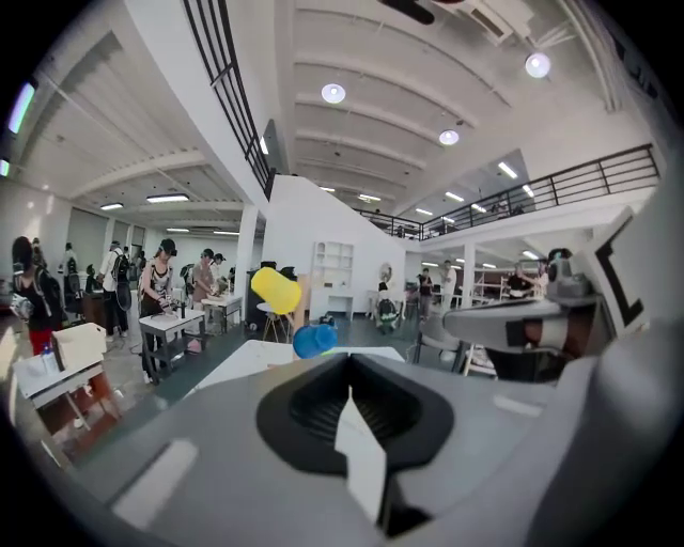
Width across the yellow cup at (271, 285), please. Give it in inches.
Probably around 2.1 in.
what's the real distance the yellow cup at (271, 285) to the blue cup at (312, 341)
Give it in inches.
Approximately 5.0 in.
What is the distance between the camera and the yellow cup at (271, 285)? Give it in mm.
Depth: 263 mm.
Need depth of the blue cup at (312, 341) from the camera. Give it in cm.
Looks like 28.3 cm.
